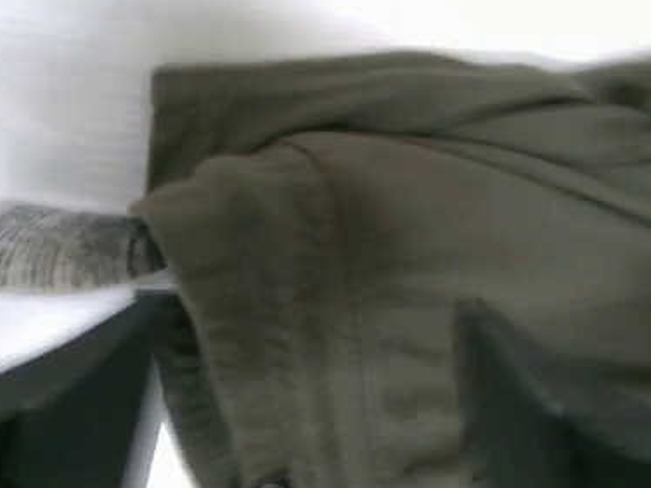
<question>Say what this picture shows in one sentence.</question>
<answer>It is a blurry close-up of folded olive-brown fabric on a whitish surface, with dark gripper fingers in the foreground.</answer>
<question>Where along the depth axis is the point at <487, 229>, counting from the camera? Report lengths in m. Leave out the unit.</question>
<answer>0.225</answer>
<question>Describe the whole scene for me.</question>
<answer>A piece of olive-brown clothing or cloth lies in folds on a pale surface, with a visible seam running along it. Dark, blurry gripper fingers reach in from the bottom of the view. At the left edge there is also a light and dark patterned item, and the whole image is rather blurry.</answer>
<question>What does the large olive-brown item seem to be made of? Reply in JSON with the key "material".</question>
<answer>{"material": "fabric"}</answer>
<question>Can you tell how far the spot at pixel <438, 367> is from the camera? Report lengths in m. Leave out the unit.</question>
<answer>0.241</answer>
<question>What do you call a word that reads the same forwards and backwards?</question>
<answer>It is called a palindrome.</answer>
